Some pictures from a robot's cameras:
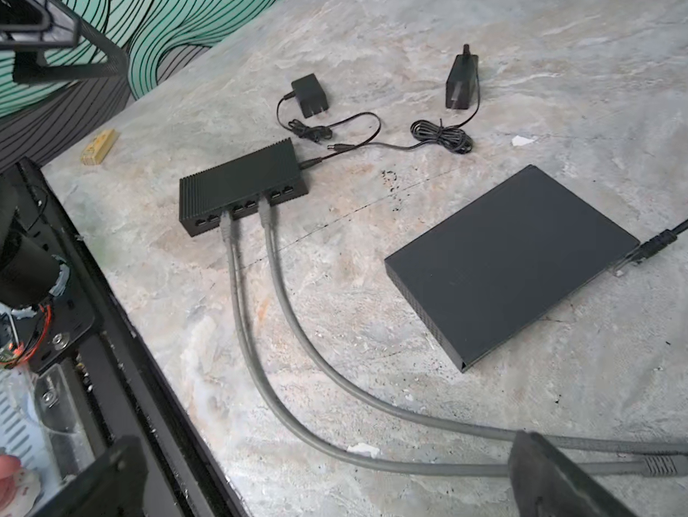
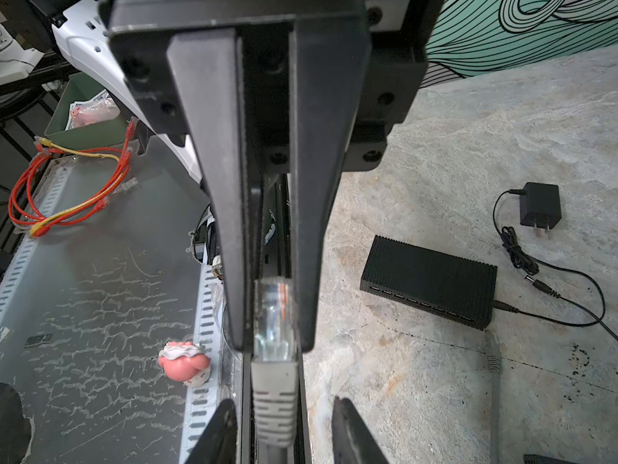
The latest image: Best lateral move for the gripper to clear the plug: left.
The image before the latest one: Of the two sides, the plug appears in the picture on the right.
